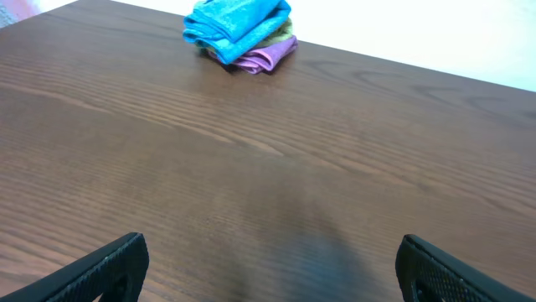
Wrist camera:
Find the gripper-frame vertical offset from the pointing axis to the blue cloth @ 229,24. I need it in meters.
0.06 meters up
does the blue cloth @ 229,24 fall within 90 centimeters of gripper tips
yes
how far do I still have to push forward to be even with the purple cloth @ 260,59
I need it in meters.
about 0.39 meters
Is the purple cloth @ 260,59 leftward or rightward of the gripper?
left
